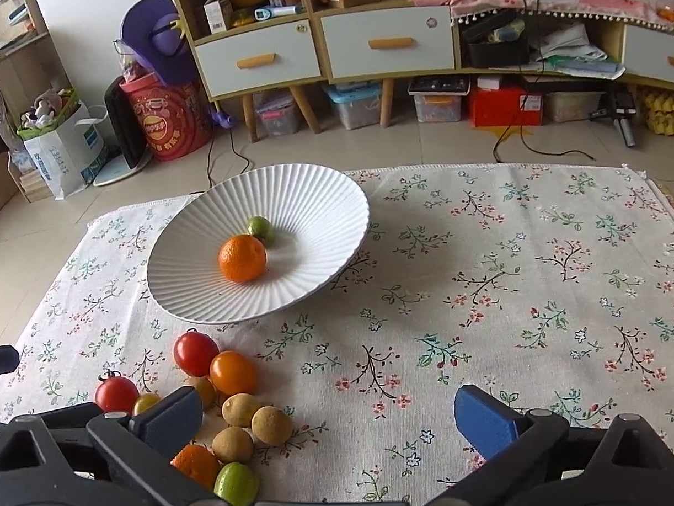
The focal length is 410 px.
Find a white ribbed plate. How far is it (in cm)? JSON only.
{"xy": [317, 209], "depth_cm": 37.8}
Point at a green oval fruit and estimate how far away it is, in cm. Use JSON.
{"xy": [235, 483], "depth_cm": 22.2}
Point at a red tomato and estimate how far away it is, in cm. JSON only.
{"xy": [194, 351], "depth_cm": 28.9}
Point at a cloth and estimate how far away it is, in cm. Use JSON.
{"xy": [562, 289], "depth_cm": 29.3}
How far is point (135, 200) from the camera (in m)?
1.228
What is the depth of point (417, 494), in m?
0.220
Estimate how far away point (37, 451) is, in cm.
6.1
